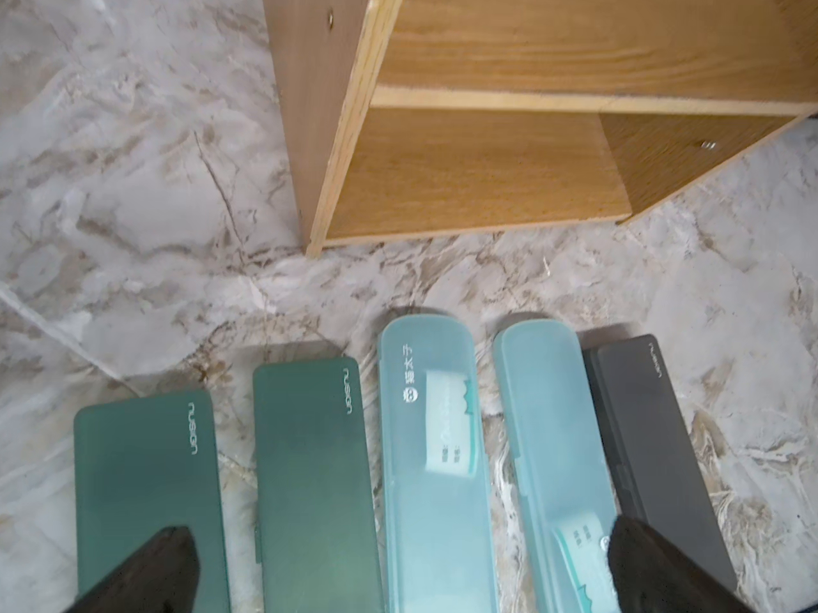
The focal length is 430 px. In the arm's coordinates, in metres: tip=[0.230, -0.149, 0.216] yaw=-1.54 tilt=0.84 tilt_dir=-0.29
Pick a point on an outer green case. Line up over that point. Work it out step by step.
Outer green case: at (315, 486)
Spot straight below the gripper: (306, 487)
Offset right in the image ≈ 0.005 m
Offset up in the image ≈ 0.000 m
Image right, in the arm's axes = (cos(yaw), sin(yaw)) = (cos(-1.54), sin(-1.54)) = (0.031, -1.000)
Image up, in the arm's axes = (-sin(yaw), cos(yaw)) = (1.000, 0.031)
Move = offset right × image right + offset up × image up = 0.005 × (0.031, -1.000) + 0.000 × (1.000, 0.031) = (0.000, -0.005) m
Target = tip + move = (0.230, -0.149) + (0.000, -0.005) = (0.230, -0.154) m
Distance to move = √(0.000² + (-0.005)²) = 0.005 m
Already lined up (within 0.02 m)? 0.005 < 0.02, so yes
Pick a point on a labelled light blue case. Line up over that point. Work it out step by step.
Labelled light blue case: at (566, 495)
Spot straight below the gripper: (306, 487)
Offset right in the image ≈ 0.191 m
Offset up in the image ≈ -0.011 m
Image right, in the arm's axes = (cos(yaw), sin(yaw)) = (cos(-1.54), sin(-1.54)) = (0.031, -1.000)
Image up, in the arm's axes = (-sin(yaw), cos(yaw)) = (1.000, 0.031)
Move = offset right × image right + offset up × image up = 0.191 × (0.031, -1.000) + (-0.011) × (1.000, 0.031) = (-0.005, -0.191) m
Target = tip + move = (0.230, -0.149) + (-0.005, -0.191) = (0.225, -0.340) m
Distance to move = √((-0.005)² + (-0.191)²) = 0.191 m
Already lined up (within 0.02 m)? 0.191 ≥ 0.02, so no
